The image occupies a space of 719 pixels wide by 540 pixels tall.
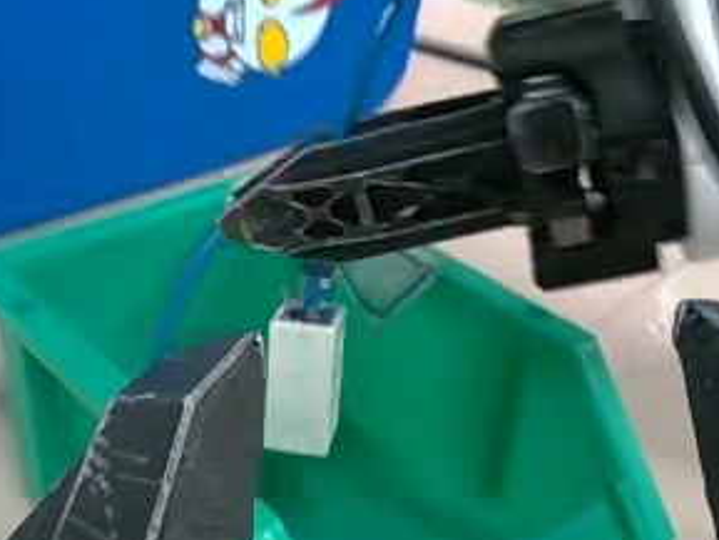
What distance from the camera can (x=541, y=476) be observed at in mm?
273

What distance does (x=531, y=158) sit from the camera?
195 millimetres

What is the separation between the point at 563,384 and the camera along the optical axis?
0.26 meters

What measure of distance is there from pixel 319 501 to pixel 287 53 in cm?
27.7

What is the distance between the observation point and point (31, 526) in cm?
6.9

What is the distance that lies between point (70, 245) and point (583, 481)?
0.16 m

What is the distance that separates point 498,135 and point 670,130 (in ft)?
0.11

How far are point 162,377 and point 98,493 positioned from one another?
1.6 cm

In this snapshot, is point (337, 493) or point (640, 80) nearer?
point (640, 80)

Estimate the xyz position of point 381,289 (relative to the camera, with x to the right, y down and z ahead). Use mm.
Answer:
(6, 6, 283)

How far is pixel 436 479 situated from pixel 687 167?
0.466 ft

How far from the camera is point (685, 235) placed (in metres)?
0.20

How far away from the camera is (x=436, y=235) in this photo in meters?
0.22

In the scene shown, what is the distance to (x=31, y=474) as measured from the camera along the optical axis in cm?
29.1

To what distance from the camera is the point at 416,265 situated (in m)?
0.28

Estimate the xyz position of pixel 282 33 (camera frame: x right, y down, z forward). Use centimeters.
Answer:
(-3.8, -11.8, 49.6)

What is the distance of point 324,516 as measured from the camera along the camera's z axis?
0.956 feet

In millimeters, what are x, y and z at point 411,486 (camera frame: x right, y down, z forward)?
(16, 67, 301)

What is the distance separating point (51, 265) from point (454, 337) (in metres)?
0.12
